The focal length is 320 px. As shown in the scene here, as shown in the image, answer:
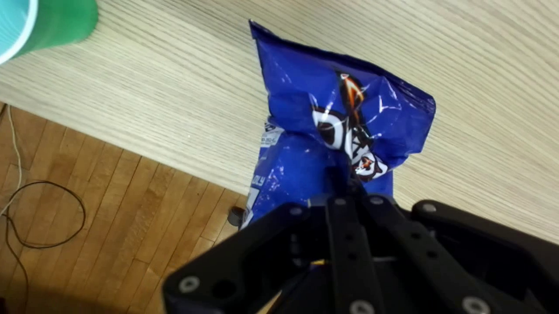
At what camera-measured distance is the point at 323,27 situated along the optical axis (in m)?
0.30

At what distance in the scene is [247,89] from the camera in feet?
1.00

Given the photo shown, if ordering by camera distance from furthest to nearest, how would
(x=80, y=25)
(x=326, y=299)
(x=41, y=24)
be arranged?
(x=80, y=25), (x=41, y=24), (x=326, y=299)

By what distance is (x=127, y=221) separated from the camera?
1114 millimetres

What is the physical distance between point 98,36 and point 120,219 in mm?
982

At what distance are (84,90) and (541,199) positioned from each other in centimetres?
51.8

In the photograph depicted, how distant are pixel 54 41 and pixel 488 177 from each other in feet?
1.43

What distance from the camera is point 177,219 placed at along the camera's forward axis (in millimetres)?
1135

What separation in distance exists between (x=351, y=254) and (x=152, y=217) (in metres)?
1.16

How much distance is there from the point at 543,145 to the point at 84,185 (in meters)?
1.18

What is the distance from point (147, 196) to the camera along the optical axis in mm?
1093

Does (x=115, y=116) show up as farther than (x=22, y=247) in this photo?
No

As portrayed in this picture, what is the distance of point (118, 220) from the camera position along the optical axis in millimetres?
1109

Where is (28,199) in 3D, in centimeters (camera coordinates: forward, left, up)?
(104.8, 83.4, -15.1)

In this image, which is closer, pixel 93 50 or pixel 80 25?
pixel 80 25

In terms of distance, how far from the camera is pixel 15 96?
28.4 cm

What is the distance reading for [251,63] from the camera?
0.981 feet

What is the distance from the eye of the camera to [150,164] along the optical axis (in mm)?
1059

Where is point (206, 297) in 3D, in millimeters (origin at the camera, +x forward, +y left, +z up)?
(81, 19, -36)

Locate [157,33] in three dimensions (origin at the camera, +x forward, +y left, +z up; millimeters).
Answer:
(282, 111, 106)

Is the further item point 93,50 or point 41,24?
point 93,50

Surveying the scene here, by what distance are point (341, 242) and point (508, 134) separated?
354 mm

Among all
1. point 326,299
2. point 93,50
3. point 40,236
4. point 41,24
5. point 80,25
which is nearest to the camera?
point 326,299
